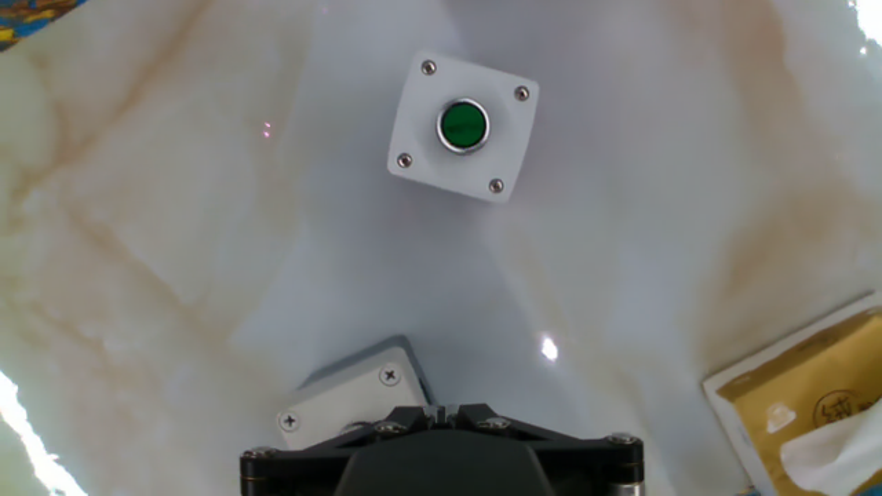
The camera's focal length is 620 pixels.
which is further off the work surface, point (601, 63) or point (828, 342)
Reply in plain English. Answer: It's point (828, 342).
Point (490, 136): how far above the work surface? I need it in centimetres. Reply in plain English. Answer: It's 7.4 centimeters up.
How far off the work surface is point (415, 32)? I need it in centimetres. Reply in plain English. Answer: It's 0.0 centimeters up.
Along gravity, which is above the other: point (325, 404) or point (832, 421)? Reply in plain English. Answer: It's point (325, 404).
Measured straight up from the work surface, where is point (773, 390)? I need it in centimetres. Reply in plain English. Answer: Its height is 5.1 centimeters.
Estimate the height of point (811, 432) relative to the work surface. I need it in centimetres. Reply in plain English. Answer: It's 5.1 centimeters up.
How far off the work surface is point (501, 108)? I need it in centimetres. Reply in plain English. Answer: Its height is 7.4 centimeters.
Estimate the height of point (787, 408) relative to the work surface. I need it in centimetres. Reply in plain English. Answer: Its height is 5.1 centimeters.
